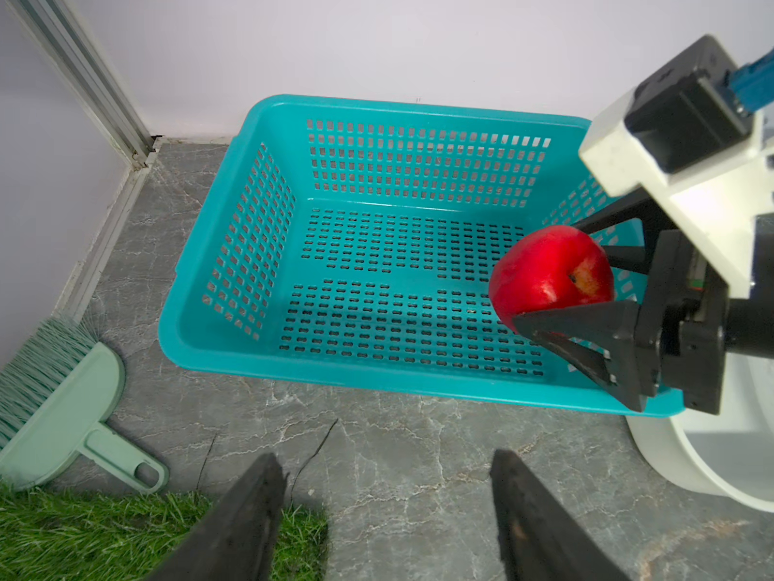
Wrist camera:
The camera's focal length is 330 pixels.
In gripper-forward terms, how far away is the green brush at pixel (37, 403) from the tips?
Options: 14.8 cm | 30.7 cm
14.8 cm
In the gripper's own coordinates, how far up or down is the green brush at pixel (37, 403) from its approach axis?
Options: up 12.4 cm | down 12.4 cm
down 12.4 cm
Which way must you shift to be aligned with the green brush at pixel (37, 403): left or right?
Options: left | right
left
